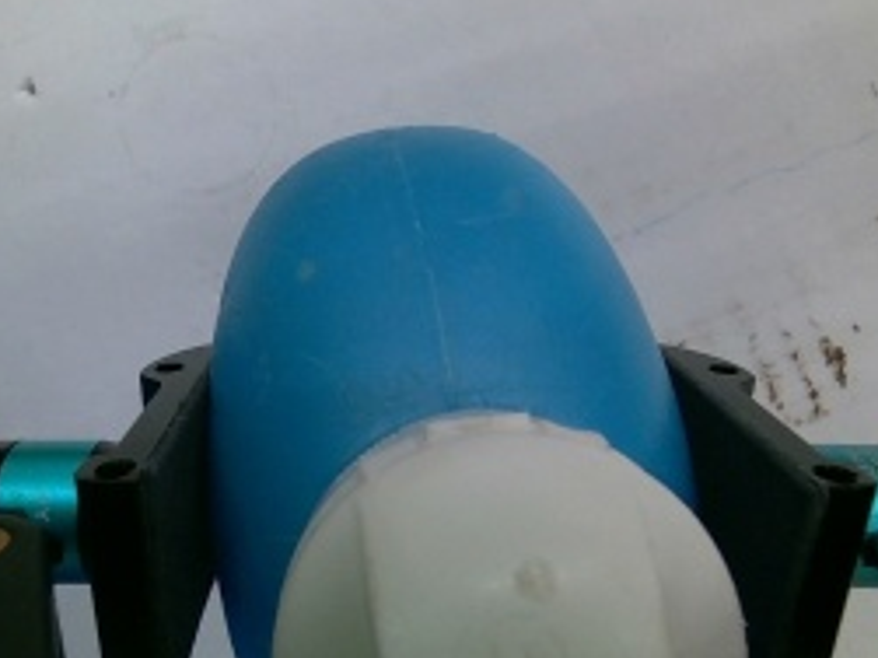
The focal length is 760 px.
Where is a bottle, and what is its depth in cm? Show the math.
Position in the image: (425, 295)
Edge pixels: (215, 465), (687, 465)
Span in pixels = 687 - 215 = 472 px
Physical span ≈ 5.7 cm
Distance from the camera = focal length * physical span / span in pixels = 760 * 5.7 / 472 = 9.2 cm
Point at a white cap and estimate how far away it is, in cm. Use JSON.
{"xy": [515, 610], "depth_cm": 5.4}
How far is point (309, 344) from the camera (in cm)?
8.6
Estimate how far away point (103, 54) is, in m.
0.236
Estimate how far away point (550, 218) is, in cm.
9.6
